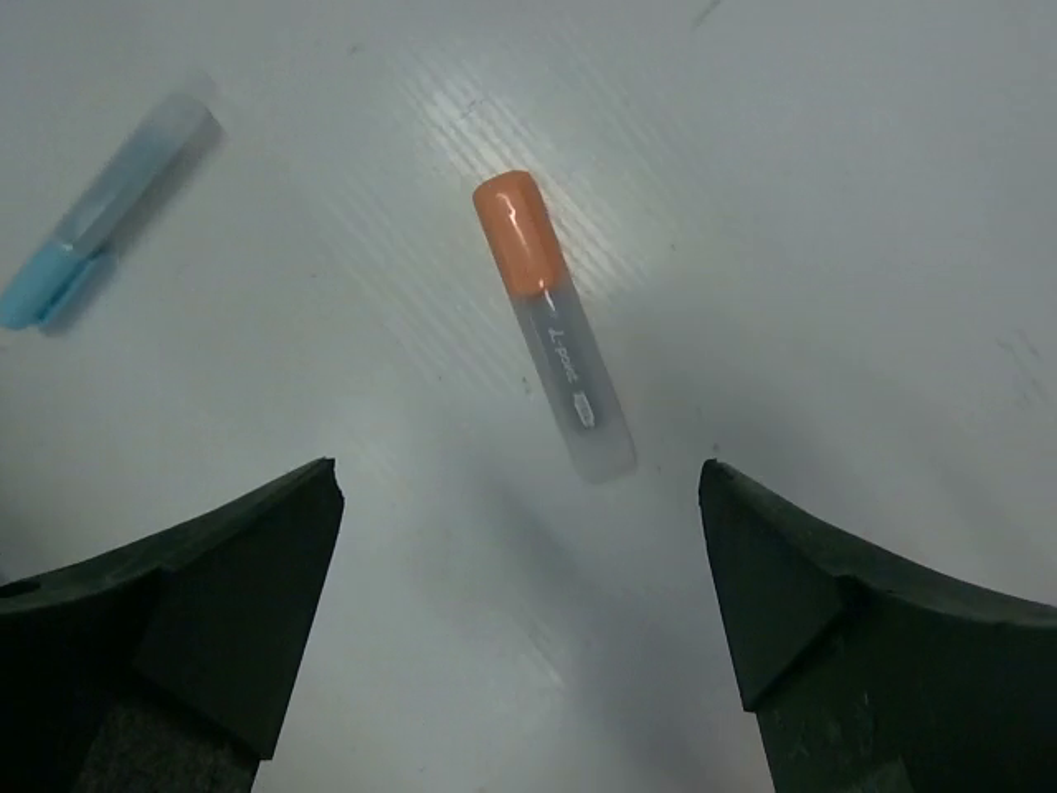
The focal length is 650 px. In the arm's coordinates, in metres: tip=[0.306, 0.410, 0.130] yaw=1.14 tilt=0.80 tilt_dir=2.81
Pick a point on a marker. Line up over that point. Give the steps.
Marker: at (554, 331)
Going straight down, the gripper lands at: (559, 419)
Gap right in the image ≈ -0.002 m
Gap up in the image ≈ 0.035 m
Image right, in the arm's axes = (cos(yaw), sin(yaw)) = (cos(1.14), sin(1.14)) = (0.418, 0.909)
Image up, in the arm's axes = (-sin(yaw), cos(yaw)) = (-0.909, 0.418)
Move = gap right × image right + gap up × image up = -0.002 × (0.418, 0.909) + 0.035 × (-0.909, 0.418) = (-0.033, 0.013) m
Target = tip + move = (0.306, 0.410) + (-0.033, 0.013) = (0.273, 0.423) m
Length of the move = √((-0.033)² + 0.013²) = 0.035 m
Already lined up (within 0.02 m)? 0.035 ≥ 0.02, so no
